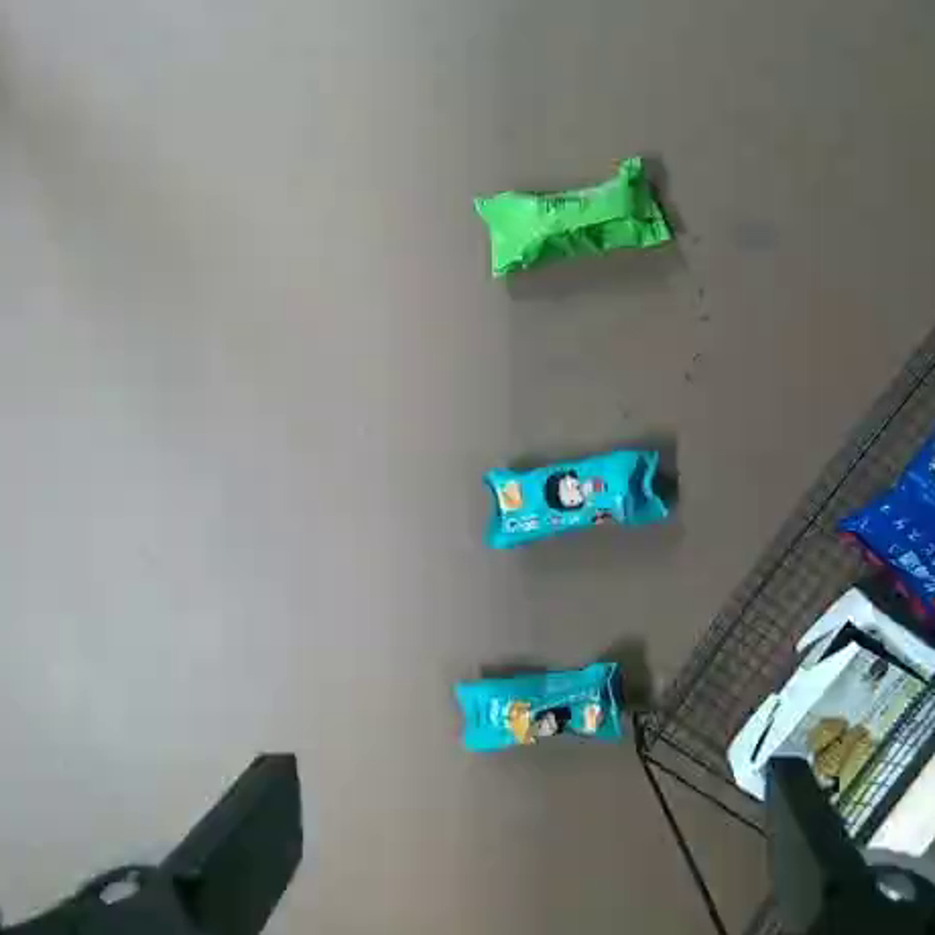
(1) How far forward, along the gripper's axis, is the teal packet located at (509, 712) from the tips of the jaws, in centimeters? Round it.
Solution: 39 cm.
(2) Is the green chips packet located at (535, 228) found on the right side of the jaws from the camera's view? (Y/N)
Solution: N.
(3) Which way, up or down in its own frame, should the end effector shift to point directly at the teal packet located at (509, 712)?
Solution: Down.
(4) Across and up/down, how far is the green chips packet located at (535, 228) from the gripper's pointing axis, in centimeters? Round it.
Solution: 2 cm left / 18 cm up.
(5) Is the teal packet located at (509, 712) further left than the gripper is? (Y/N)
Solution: Y.
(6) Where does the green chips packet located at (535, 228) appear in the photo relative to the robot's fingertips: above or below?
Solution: Above.
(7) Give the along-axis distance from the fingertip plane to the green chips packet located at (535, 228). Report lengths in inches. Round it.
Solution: 15 in.
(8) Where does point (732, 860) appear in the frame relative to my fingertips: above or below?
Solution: Below.
